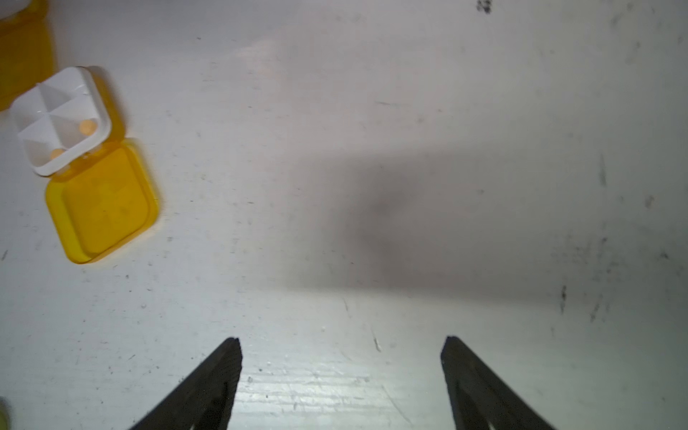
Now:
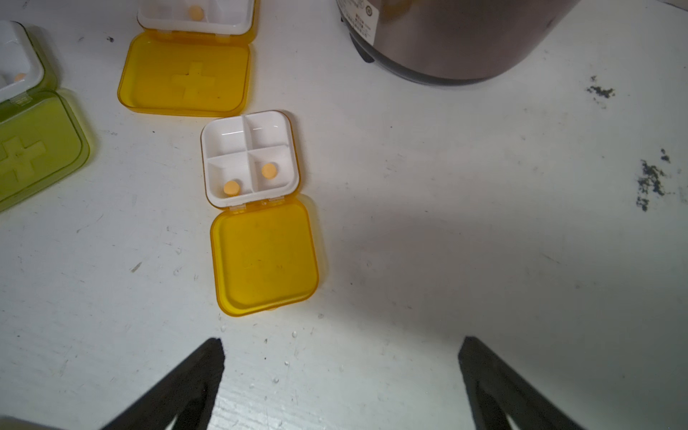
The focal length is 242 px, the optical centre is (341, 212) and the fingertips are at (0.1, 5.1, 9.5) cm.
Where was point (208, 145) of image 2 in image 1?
[19, 124]
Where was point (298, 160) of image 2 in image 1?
[111, 107]
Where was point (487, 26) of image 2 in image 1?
out of view
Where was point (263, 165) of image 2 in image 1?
[80, 124]
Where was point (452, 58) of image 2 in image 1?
out of view
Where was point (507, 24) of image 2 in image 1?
out of view
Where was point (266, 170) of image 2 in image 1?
[84, 126]
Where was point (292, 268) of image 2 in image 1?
[133, 206]
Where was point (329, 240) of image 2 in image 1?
[162, 170]
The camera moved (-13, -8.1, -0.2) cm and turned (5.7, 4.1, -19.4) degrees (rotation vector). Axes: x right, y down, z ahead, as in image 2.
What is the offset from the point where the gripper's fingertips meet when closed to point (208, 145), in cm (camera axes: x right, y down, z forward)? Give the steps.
In image 1: (19, 124)
Lens distortion: small
Corrected for the turn = (19, 124) rotated by (-5.7, -4.1, 19.4) degrees = (34, 35)
Shift in x = 34 - 208 = -174 px
Pixels from centre = 34 - 341 = -307 px
Depth = (focal length * move right - pixels from centre * move ahead) / shift = (242 * (-13) - (-307) * (-0.2)) / (-174) = (-3146 - 61.4) / (-174) = -3207.4 / (-174) = 18.4 cm
Right of the camera ~ -10.2 cm
Down from the camera ~ -4.7 cm
Offset = (right, down, depth) - fingertips = (-10.2, -4.7, 18.4) - (0.1, 5.1, 9.5) = (-10.3, -9.8, 8.9) cm
Would closing now pinch that exact spot? no
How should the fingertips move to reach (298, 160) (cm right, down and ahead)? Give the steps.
In image 1: (111, 107)
Lens distortion: small
Corrected for the turn = (111, 107) rotated by (-5.7, -4.1, 19.4) degrees = (136, 55)
Shift in x = 136 - 298 = -162 px
Pixels from centre = 136 - 341 = -205 px
Depth = (focal length * move right - pixels from centre * move ahead) / shift = (242 * (-13) - (-205) * (-0.2)) / (-162) = (-3146 - 41) / (-162) = -3187 / (-162) = 19.7 cm
Right of the camera ~ -3.5 cm
Down from the camera ~ -3.9 cm
Offset = (right, down, depth) - fingertips = (-3.5, -3.9, 19.7) - (0.1, 5.1, 9.5) = (-3.6, -9.0, 10.2) cm
Would closing now pinch that exact spot? no
